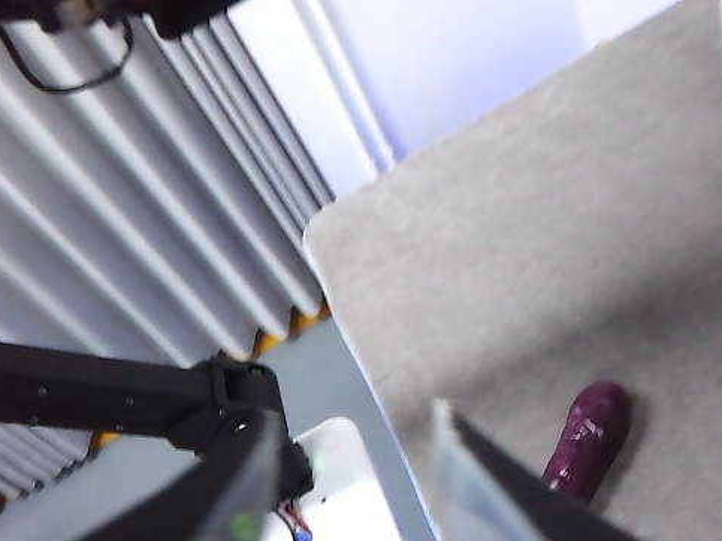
The eggplant at (589, 438) appears at a camera distance of 0.51 m.
Measured in 3D, the distance from the spot at (335, 192) to the table at (574, 254) is 1.04 m.
In the comparison between the table at (574, 254) and the spot at (341, 127), the closer to the camera is the table at (574, 254).
From where the picture was taken, the spot at (281, 14) is about 1.39 m away.
From the lens, the spot at (33, 287) is about 1.57 m away.
